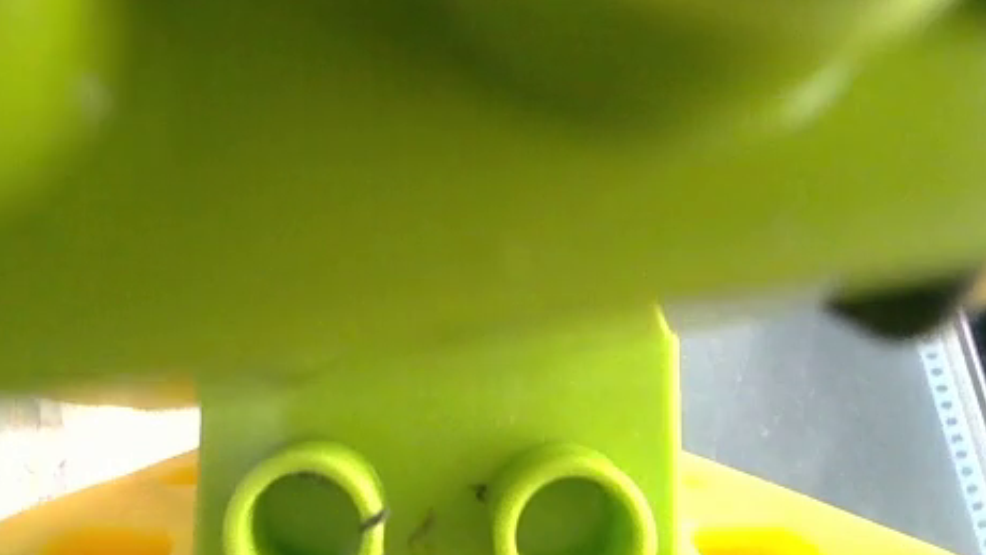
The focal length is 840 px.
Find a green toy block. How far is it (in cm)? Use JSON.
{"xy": [457, 511], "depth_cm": 5.1}
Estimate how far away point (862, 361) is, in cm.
51.2
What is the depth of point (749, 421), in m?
0.406
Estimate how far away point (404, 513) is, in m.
0.051
